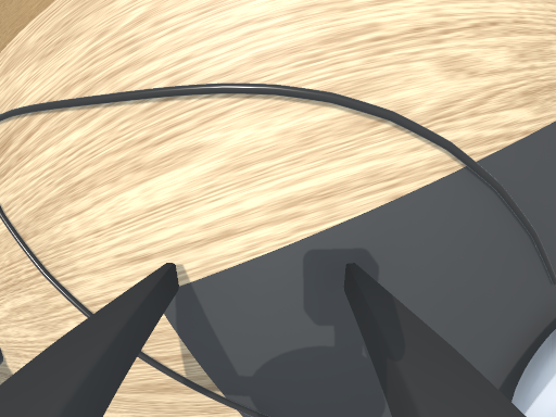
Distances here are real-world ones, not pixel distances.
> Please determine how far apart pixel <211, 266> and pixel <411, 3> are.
159 mm
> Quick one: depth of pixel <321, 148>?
115 mm
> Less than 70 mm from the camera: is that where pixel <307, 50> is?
No
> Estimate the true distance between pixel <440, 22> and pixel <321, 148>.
90 mm
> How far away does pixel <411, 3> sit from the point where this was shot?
98 mm
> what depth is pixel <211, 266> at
127 mm
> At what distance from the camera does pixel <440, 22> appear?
99 mm
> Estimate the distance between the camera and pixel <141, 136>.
115 mm
